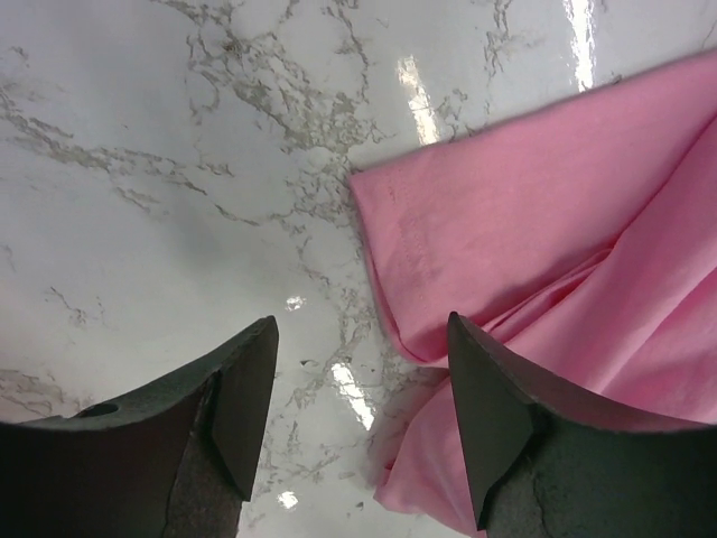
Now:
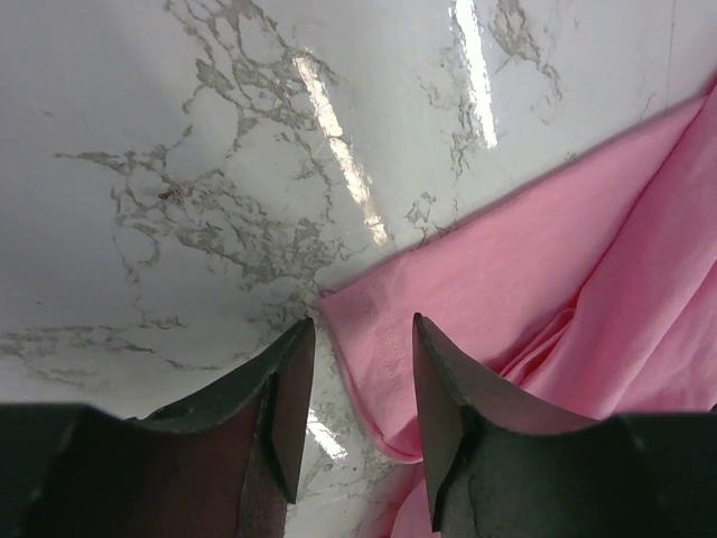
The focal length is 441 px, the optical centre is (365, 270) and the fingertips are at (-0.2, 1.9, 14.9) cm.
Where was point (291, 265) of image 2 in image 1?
[327, 136]
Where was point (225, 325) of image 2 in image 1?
[266, 183]
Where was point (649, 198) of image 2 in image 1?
[707, 138]
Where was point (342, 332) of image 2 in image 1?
[368, 216]
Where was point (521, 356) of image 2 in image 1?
[549, 286]
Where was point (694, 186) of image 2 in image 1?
out of view
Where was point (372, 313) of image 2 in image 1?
[397, 202]
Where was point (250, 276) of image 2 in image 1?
[291, 139]
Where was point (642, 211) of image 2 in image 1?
[698, 151]
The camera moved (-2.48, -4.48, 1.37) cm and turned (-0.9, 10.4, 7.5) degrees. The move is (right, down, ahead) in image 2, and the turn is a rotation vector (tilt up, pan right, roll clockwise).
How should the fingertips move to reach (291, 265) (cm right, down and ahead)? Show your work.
Same point in image 1: (327, 136)
Lens distortion: small
Corrected for the turn = (327, 136) rotated by (0.9, -10.4, -7.5) degrees = (225, 135)
Parallax in y = 135 - 265 = -130 px
Pixels from centre = 135 - 270 = -135 px
Depth = (focal length * move down - pixels from centre * move ahead) / parallax = (441 * (-4.48) - (-135) * 1.37) / (-130) = (-1975.68 - (-184.95)) / (-130) = -1790.73 / (-130) = 13.8 cm
Right of the camera = (x - centre x) * depth / focal length = (291 - 365) * 13.8 / 441 = -2.3 cm
Down from the camera = (y - centre y) * depth / focal length = (265 - 270) * 13.8 / 441 = -0.2 cm
From the fingertips = (right, down, depth) - fingertips = (-2.3, -0.2, 13.8) - (-0.2, 1.9, 14.9) = (-2.1, -2.1, -1.1) cm
Between the fingers? no
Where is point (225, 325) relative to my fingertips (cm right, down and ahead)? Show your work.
Same point in image 1: (266, 183)
Lens distortion: small
Corrected for the turn = (266, 183) rotated by (0.9, -10.4, -7.5) degrees = (165, 190)
Parallax in y = 190 - 325 = -135 px
Pixels from centre = 190 - 270 = -80 px
Depth = (focal length * move down - pixels from centre * move ahead) / parallax = (441 * (-4.48) - (-80) * 1.37) / (-135) = (-1975.68 - (-109.6)) / (-135) = -1866.08 / (-135) = 13.8 cm
Right of the camera = (x - centre x) * depth / focal length = (225 - 365) * 13.8 / 441 = -4.4 cm
Down from the camera = (y - centre y) * depth / focal length = (325 - 270) * 13.8 / 441 = 1.7 cm
From the fingertips = (right, down, depth) - fingertips = (-4.4, 1.7, 13.8) - (-0.2, 1.9, 14.9) = (-4.2, -0.2, -1.1) cm
Between the fingers? maybe
